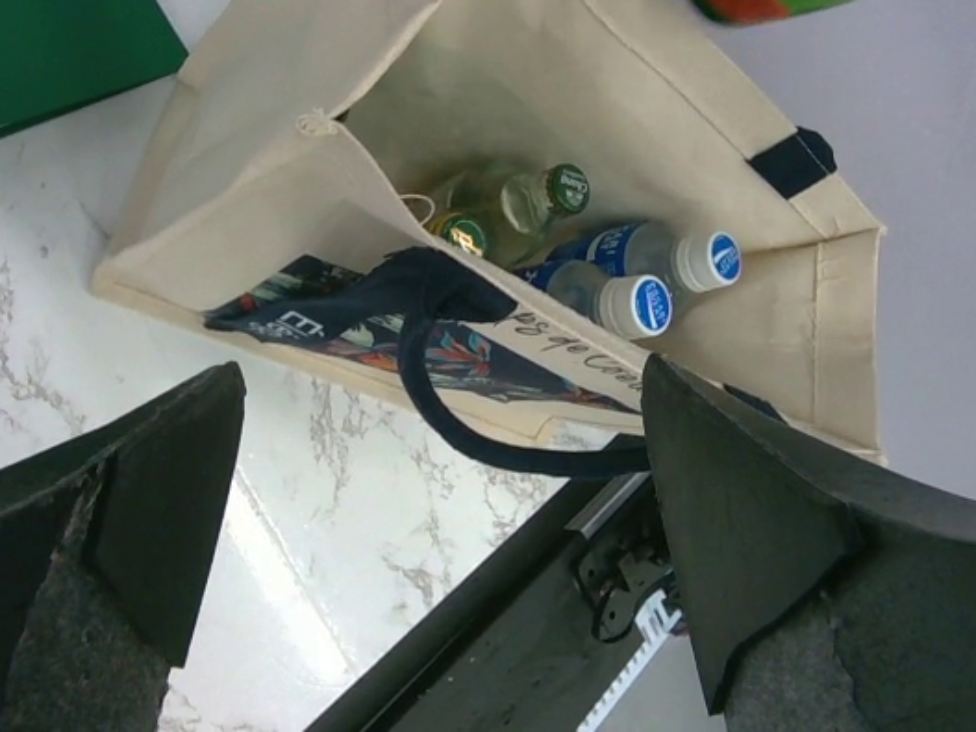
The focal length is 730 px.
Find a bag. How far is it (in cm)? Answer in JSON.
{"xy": [360, 75], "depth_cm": 22.0}
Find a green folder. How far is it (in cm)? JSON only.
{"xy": [2, 10], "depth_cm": 36.4}
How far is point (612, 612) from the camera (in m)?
0.56
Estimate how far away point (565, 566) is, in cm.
55.6
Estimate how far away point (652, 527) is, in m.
0.60
